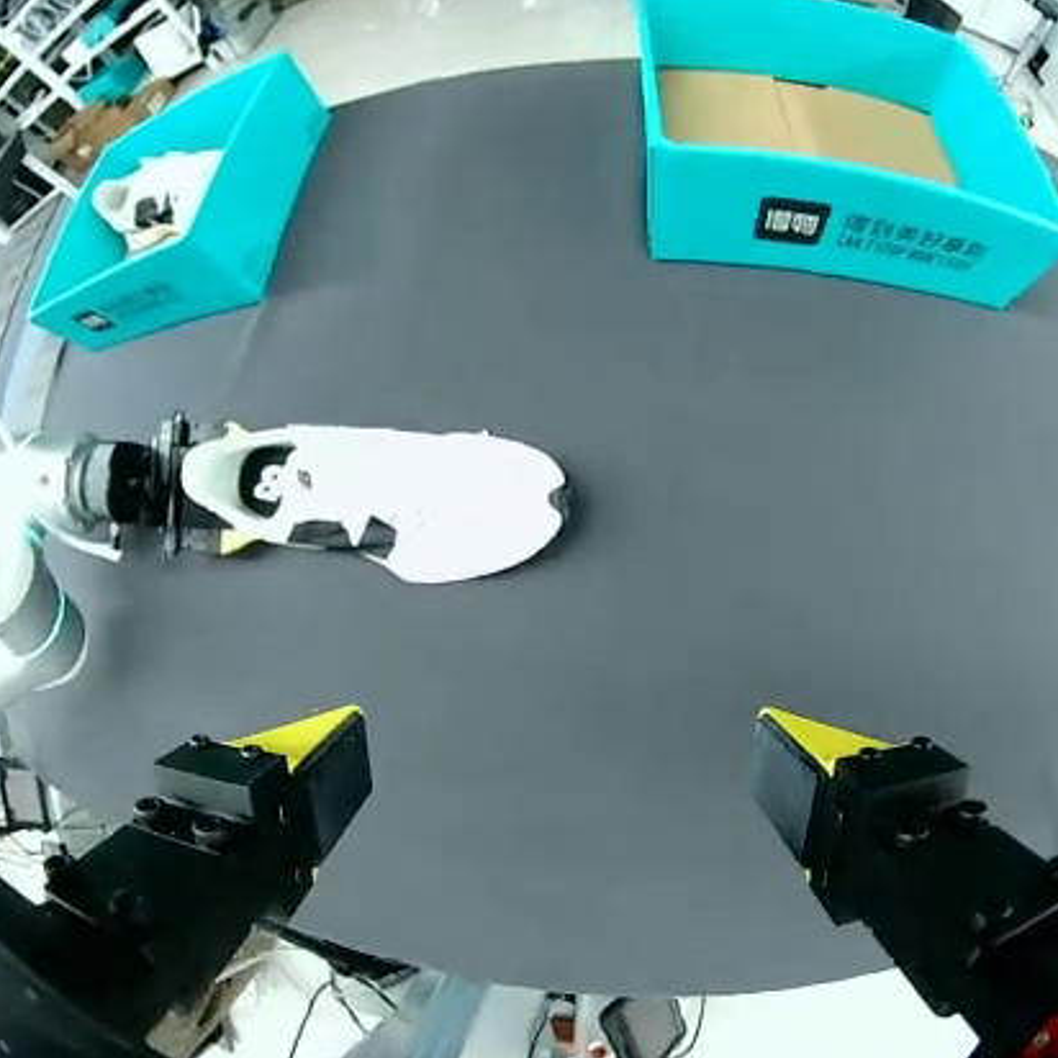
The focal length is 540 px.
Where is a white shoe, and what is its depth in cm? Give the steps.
Location: (440, 507)
Opposite edges: (371, 559), (378, 430)
Span in pixels = sqrt((378 - 371)**2 + (559 - 430)**2) = 129 px
Physical span ~ 9.1 cm
Distance = focal length * physical span / span in pixels = 540 * 9.1 / 129 = 38.1 cm
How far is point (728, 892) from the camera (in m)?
0.352
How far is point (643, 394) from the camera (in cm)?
41.0
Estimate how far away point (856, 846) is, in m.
0.068
